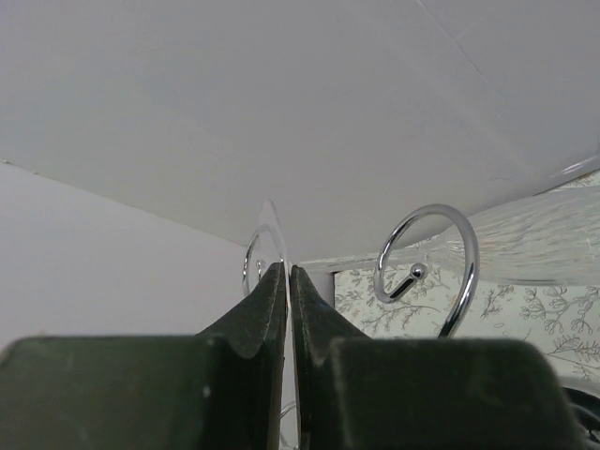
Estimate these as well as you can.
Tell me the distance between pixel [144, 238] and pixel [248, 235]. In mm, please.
153mm
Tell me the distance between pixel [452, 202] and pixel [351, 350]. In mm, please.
492mm
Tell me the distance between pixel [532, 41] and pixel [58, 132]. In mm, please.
458mm
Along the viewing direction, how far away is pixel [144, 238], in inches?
20.1in
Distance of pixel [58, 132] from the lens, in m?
0.393m
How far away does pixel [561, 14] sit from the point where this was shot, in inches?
10.6in
